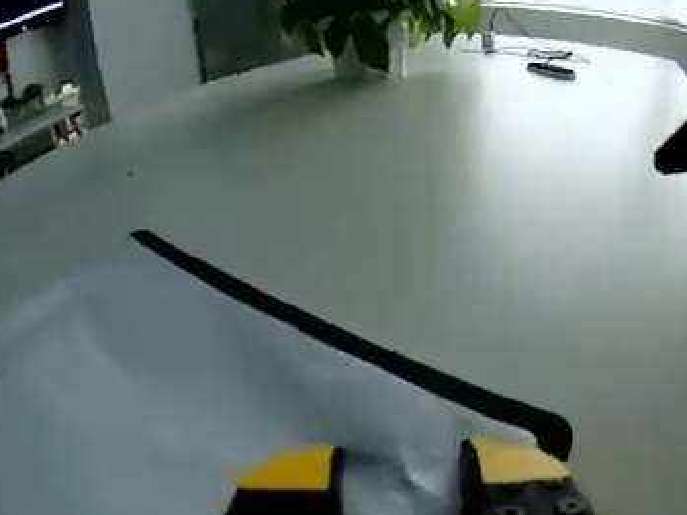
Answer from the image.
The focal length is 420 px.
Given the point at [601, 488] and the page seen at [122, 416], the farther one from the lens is the page seen at [122, 416].
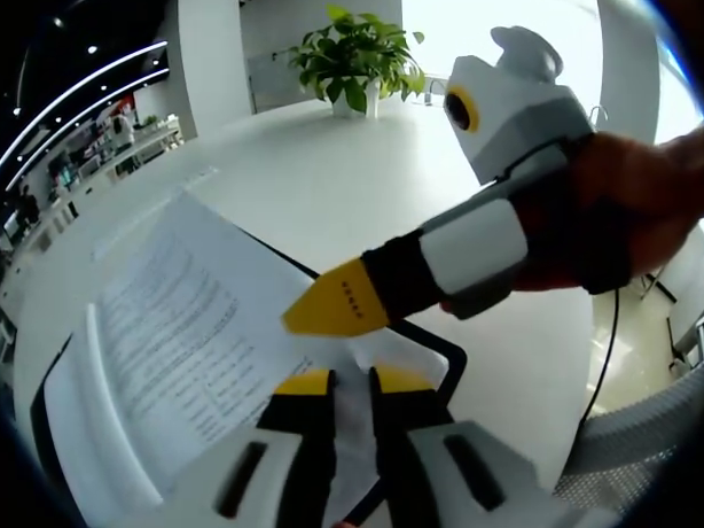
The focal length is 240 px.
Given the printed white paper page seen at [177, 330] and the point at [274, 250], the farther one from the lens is the point at [274, 250].
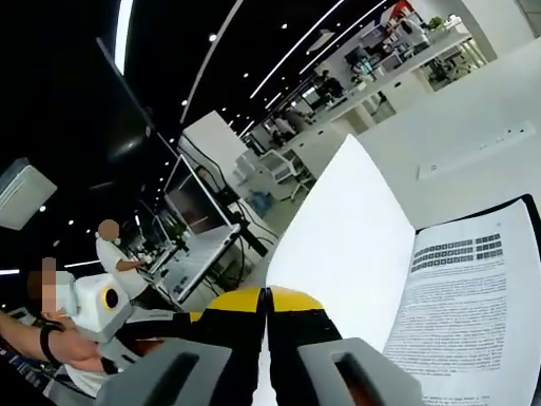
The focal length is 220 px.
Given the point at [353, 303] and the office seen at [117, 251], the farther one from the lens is the office seen at [117, 251].
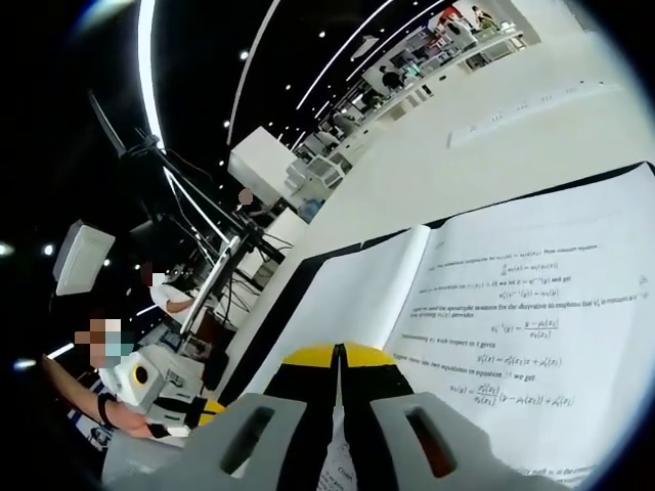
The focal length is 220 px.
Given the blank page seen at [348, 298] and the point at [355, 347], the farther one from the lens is the blank page seen at [348, 298].
